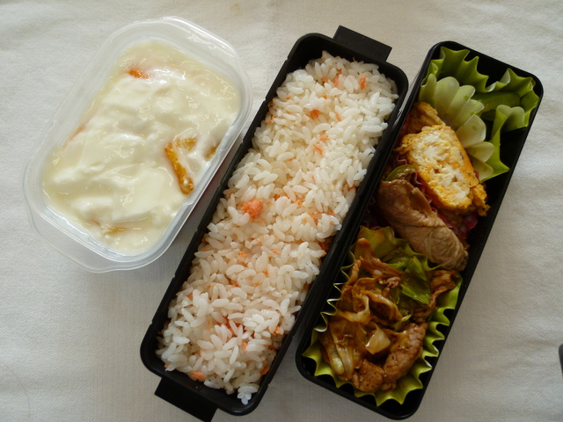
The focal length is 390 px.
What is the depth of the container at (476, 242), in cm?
22.9
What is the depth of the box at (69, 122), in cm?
23.6
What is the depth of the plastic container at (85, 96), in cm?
23.6
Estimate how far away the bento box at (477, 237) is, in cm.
22.9
